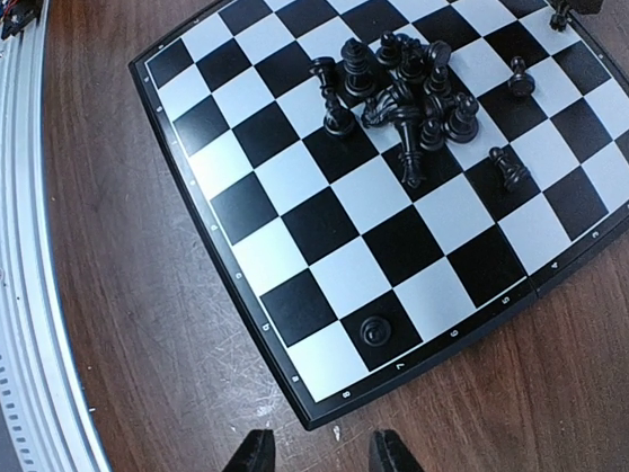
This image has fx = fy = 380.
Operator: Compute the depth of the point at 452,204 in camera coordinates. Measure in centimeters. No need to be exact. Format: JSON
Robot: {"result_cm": 19}
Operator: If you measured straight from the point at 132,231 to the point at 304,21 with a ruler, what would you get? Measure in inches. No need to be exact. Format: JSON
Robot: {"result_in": 7}
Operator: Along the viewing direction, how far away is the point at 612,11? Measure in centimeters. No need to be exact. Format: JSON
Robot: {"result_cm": 19}
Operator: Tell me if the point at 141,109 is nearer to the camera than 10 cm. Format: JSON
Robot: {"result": false}
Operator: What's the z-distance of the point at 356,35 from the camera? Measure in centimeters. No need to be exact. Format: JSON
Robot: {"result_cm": 21}
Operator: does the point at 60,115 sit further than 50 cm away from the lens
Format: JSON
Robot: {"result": false}
